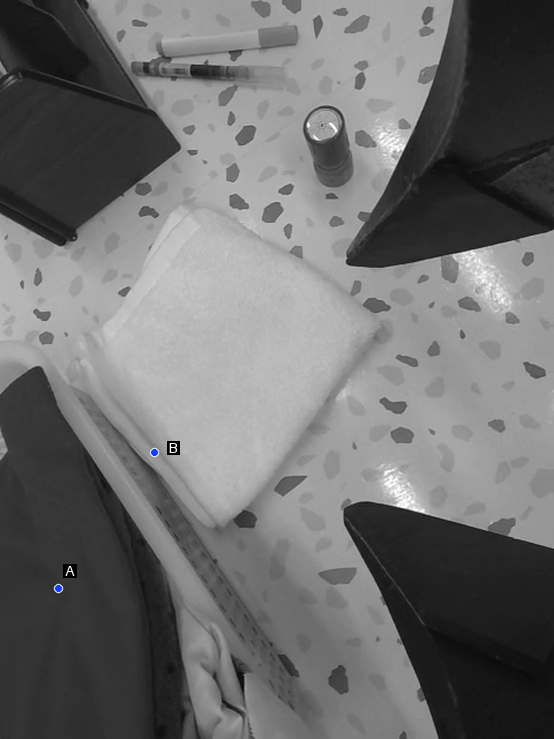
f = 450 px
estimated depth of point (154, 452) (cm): 33.2
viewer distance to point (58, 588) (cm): 26.3
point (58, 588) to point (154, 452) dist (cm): 10.3
